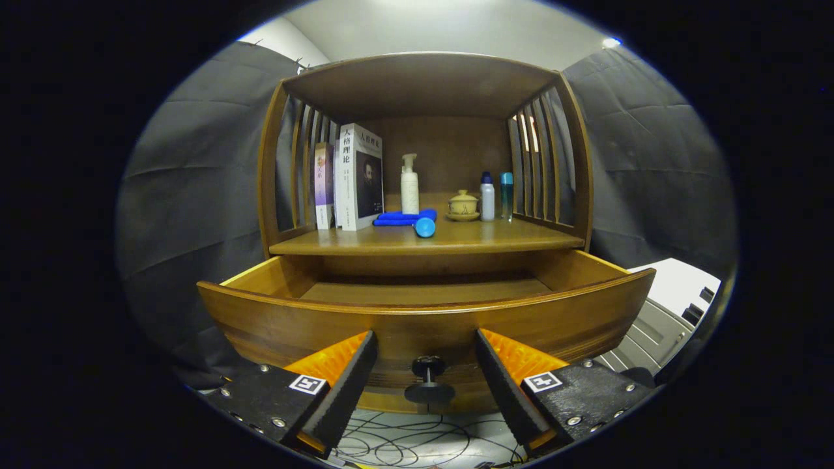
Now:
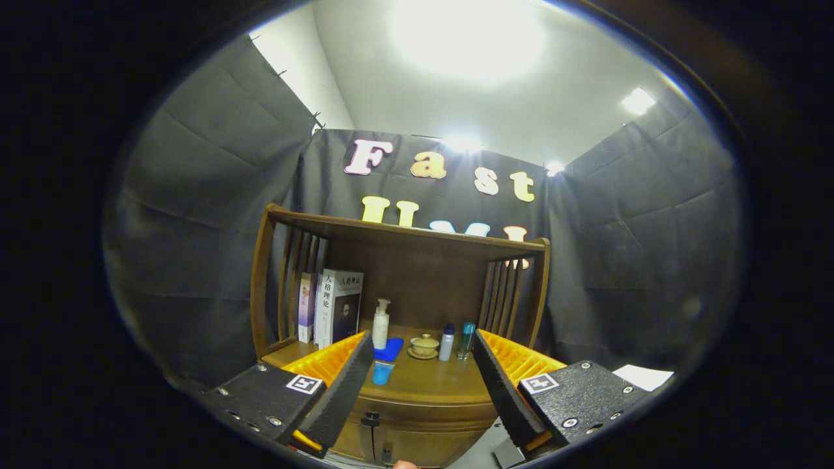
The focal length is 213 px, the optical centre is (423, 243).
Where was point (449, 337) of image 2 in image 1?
[489, 187]
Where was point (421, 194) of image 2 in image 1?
hidden
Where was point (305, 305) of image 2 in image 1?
[322, 178]
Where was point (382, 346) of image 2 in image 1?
[415, 212]
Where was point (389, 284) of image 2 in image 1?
[411, 152]
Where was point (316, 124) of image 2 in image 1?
[300, 67]
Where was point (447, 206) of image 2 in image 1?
hidden
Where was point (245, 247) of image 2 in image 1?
[249, 175]
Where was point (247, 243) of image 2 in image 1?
[250, 171]
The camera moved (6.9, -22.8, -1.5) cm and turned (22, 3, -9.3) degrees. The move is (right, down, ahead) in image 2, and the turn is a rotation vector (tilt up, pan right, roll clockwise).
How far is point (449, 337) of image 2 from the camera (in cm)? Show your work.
Match in image 1: (489, 187)
Lens distortion: too large to triangulate
Depth ≈ 52.0 cm
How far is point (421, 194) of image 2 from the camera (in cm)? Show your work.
Match in image 1: hidden, so can't triangulate
Depth ≈ 124.5 cm
